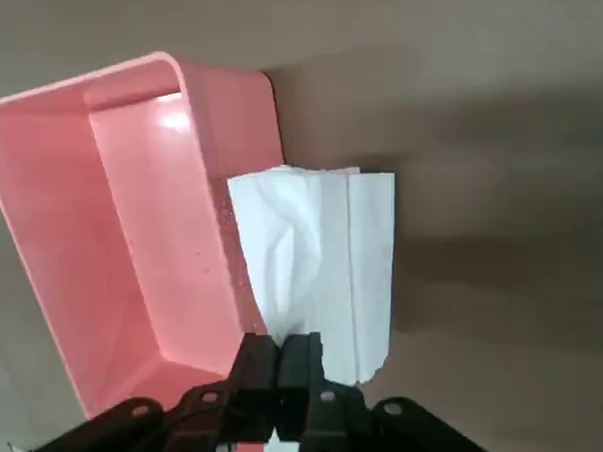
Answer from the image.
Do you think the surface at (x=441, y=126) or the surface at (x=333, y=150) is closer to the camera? The surface at (x=441, y=126)
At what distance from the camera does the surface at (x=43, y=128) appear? 14.1 inches
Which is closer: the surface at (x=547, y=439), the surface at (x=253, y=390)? The surface at (x=253, y=390)
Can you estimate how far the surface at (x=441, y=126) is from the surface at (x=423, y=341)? 6.5 inches
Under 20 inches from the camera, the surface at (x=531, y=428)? Yep
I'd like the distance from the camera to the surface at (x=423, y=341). 11.9 inches
